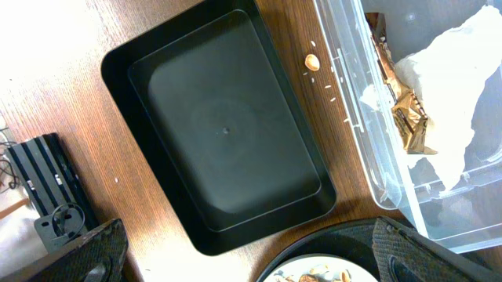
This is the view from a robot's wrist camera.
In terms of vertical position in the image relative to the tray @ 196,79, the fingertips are further down.
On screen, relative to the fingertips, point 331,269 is lower.
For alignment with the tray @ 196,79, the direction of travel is left.
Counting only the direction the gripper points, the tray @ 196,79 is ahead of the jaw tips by 24.5 cm.
